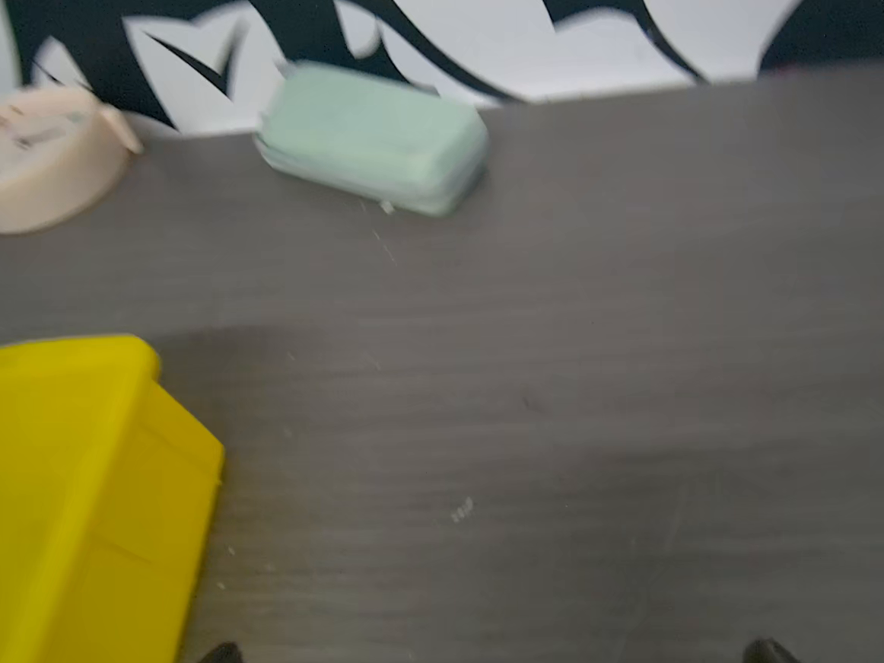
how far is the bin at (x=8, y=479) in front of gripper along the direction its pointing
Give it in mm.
138 mm from the fingertips.
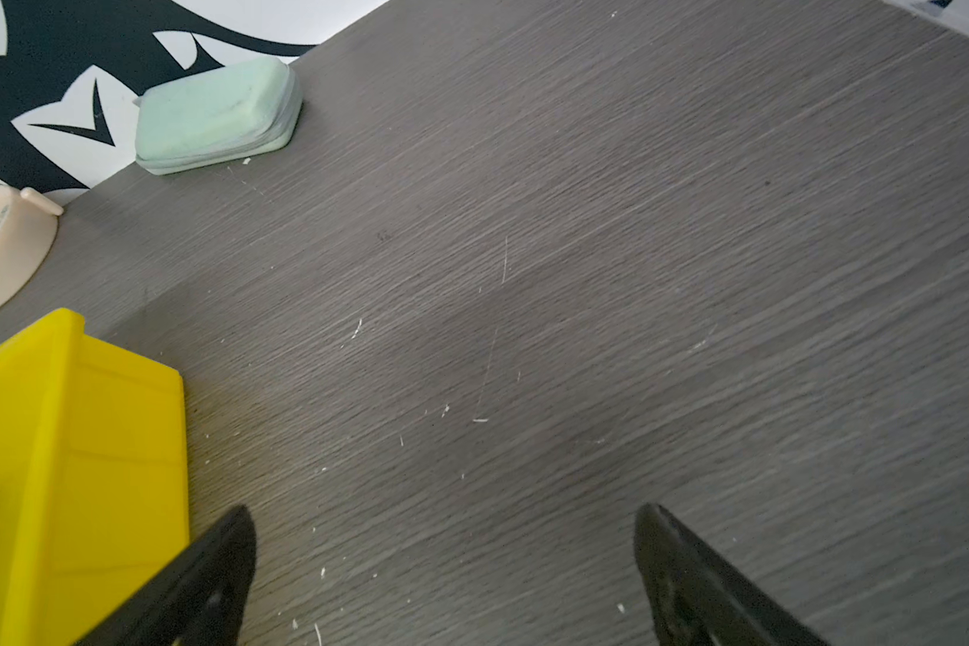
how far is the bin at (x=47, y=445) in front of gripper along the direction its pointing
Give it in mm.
57 mm from the fingertips.
